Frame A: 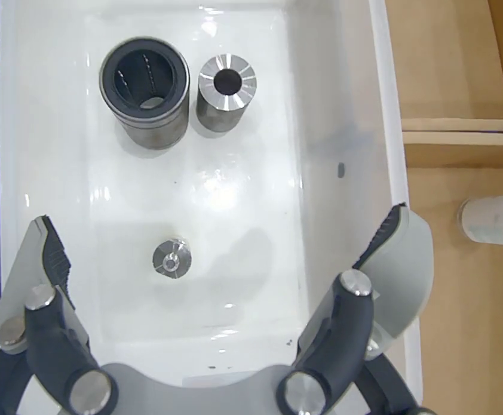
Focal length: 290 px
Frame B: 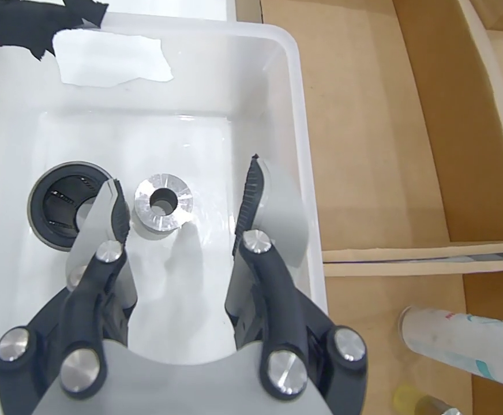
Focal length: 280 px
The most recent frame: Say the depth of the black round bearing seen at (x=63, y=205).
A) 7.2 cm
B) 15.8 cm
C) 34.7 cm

B

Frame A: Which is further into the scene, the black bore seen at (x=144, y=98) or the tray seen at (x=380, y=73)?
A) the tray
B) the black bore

B

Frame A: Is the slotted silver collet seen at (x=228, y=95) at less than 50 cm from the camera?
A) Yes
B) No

A

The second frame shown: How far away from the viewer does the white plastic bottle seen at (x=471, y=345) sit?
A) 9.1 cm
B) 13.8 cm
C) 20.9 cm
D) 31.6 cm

C

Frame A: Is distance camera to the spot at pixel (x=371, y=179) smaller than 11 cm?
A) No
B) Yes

A

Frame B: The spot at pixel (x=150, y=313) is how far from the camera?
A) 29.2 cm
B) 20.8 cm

B

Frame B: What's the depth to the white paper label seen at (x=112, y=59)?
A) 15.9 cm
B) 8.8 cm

A

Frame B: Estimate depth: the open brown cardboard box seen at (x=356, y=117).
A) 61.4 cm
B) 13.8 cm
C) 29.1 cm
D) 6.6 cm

C

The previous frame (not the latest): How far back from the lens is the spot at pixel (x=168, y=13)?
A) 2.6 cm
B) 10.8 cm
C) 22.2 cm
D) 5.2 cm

C

